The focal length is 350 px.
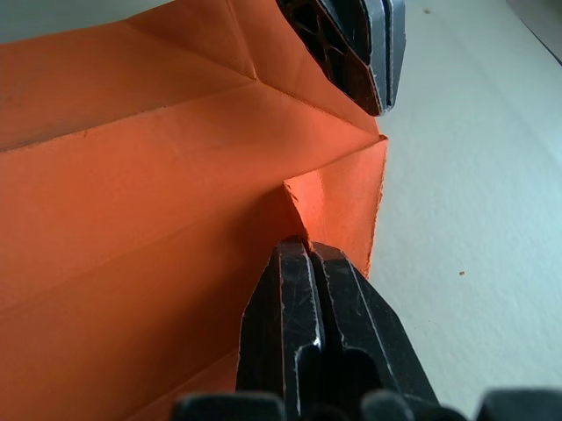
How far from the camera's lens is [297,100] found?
0.419 ft

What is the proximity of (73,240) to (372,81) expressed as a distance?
0.096 m

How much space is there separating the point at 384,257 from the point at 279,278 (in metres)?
0.054

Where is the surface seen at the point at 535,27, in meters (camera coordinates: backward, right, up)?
(-0.187, 0.139, 0.098)

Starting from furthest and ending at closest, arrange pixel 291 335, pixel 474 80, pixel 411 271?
pixel 474 80 → pixel 411 271 → pixel 291 335

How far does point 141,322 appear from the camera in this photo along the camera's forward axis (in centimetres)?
8.8

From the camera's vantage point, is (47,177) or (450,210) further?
(450,210)

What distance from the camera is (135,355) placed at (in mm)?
85

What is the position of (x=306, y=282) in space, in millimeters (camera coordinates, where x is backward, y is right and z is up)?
(-73, 5, -16)

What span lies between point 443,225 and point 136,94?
0.115 metres

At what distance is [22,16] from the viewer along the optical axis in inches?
4.74

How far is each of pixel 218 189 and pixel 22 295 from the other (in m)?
0.058

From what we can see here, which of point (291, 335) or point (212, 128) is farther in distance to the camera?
point (212, 128)

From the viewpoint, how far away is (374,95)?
0.106 meters

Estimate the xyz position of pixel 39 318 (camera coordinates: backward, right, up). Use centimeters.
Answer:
(-8.4, -6.0, -2.8)

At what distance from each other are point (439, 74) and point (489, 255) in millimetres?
84

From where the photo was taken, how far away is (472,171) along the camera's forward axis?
5.38 inches

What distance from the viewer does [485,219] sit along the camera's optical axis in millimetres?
129

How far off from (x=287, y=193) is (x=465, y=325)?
0.072 meters

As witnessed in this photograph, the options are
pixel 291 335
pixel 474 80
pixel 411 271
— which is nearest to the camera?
pixel 291 335

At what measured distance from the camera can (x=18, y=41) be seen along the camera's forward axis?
0.116m

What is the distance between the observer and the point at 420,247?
11.9 centimetres

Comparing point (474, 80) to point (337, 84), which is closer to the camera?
point (337, 84)
